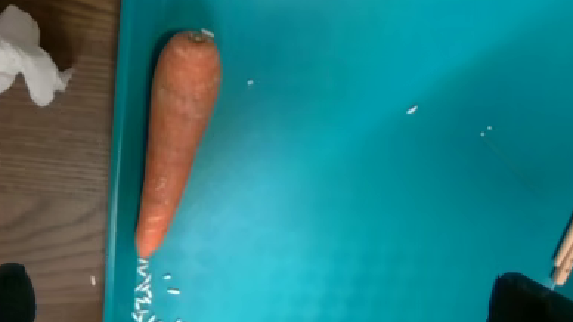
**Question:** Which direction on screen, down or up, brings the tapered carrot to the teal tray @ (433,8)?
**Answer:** Up

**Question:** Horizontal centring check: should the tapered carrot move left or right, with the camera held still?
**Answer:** Right

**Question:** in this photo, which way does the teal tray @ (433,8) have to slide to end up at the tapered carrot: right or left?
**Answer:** Left

